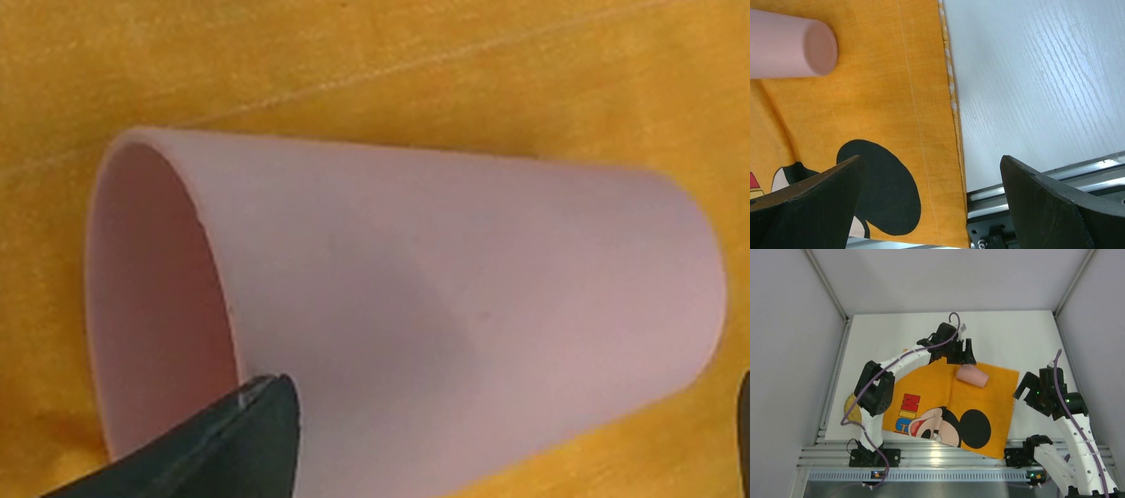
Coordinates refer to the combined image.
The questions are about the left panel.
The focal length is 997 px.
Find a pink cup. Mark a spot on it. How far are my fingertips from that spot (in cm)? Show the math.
Where the fingertips would meet: pixel (512, 401), depth ≈ 14.9 cm
Pink cup: pixel (443, 311), depth ≈ 18.2 cm
Ahead = object depth - fingertip depth = 18.2 - 14.9 = 3.3 cm
Right of the fingertips ≈ -1.2 cm
Down from the fingertips ≈ -1.2 cm
Total distance = √(ahead² + right² + down²) = √(3.3² + (-1.2)² + (-1.2)²) = 3.7 cm
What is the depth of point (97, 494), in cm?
9.7
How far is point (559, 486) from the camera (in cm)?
30.0
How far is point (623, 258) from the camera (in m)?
0.22
